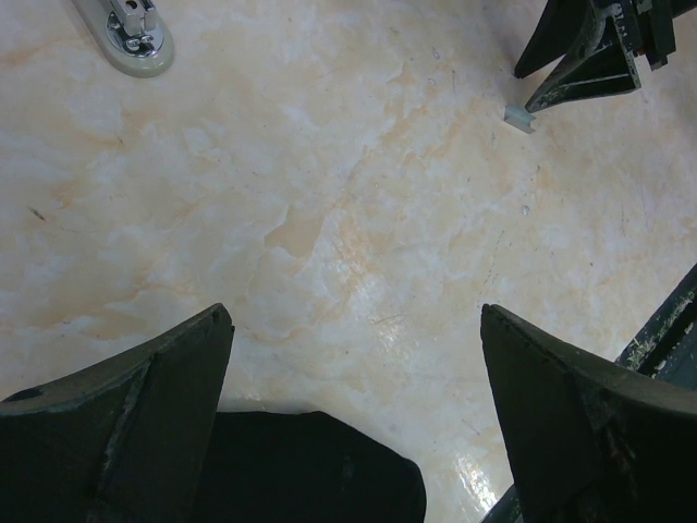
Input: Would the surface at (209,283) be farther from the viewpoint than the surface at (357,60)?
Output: No
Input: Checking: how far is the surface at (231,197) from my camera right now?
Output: 9.9 in
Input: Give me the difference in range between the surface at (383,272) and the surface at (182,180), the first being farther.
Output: 1.9 in
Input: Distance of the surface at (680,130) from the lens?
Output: 18.7 in
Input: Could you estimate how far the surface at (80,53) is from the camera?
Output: 8.9 in
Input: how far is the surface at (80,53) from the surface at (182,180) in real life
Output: 3.3 in
